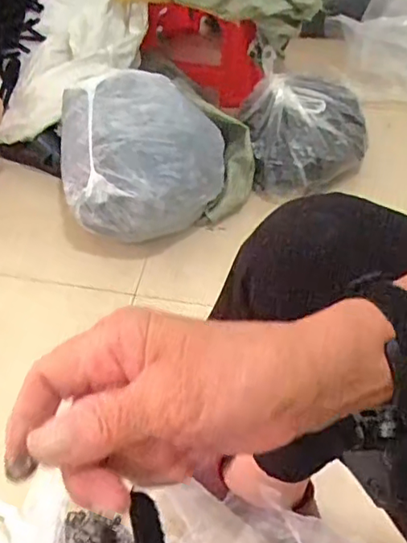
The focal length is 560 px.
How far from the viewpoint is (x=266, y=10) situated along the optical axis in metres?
1.058

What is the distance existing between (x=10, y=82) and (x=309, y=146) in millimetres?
693

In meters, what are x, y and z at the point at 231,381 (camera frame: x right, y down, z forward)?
(0.010, 0.042, 0.214)

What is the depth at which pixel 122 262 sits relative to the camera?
99.8 cm

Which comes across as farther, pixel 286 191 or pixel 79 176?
pixel 286 191

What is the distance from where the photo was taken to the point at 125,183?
2.893 feet

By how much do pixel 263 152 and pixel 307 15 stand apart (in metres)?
0.289

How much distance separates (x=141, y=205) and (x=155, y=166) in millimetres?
67

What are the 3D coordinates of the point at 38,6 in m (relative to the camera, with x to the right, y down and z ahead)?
(-0.371, -0.595, 1.234)

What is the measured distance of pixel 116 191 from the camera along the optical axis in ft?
2.878

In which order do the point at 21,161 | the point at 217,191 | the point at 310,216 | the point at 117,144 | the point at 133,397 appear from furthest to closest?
the point at 21,161 → the point at 217,191 → the point at 117,144 → the point at 310,216 → the point at 133,397

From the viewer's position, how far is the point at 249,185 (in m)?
1.074

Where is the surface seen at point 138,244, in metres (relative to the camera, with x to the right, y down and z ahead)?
(-0.112, -0.046, 0.966)

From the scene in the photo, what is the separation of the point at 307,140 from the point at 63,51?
54.4 centimetres

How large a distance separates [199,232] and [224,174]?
0.381 ft

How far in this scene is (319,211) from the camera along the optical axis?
0.390 metres

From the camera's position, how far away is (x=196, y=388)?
21.1 centimetres

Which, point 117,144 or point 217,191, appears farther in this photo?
point 217,191

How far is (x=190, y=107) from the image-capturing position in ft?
3.330

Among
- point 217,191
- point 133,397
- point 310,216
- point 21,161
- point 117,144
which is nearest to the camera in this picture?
point 133,397

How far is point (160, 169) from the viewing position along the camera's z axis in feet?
3.001

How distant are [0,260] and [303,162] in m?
0.597
